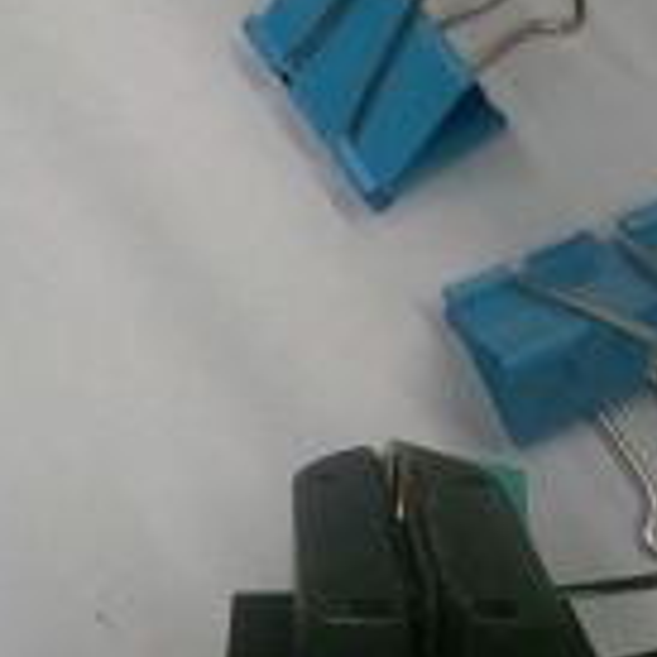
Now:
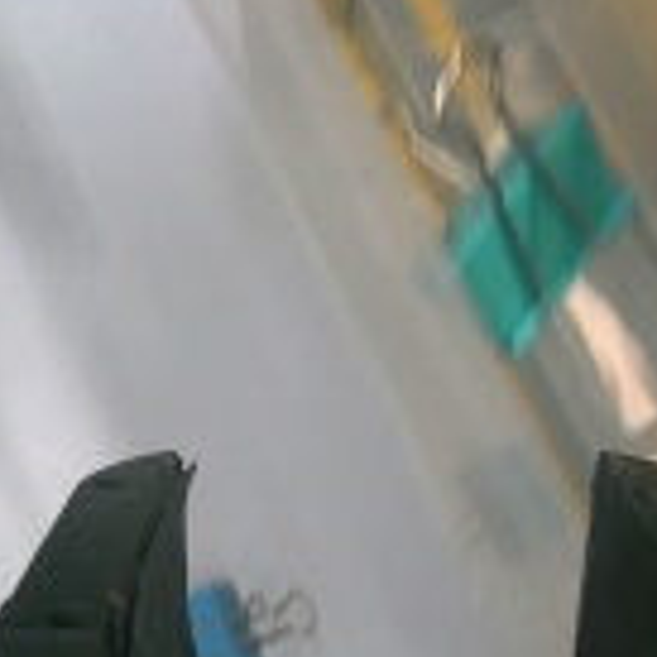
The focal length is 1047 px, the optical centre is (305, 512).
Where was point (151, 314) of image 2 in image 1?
out of view
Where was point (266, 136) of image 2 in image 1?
out of view
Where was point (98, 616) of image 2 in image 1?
on the gripper
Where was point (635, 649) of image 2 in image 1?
on the gripper
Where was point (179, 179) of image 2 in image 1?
out of view
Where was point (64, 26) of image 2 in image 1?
out of view
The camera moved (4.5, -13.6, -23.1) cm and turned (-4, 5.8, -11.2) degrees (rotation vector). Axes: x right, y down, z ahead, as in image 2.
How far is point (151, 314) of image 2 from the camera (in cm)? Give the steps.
Same point in image 1: out of view, so can't triangulate
Depth ≈ 43.2 cm
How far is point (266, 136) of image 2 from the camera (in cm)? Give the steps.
Same point in image 1: out of view, so can't triangulate
Depth ≈ 44.1 cm
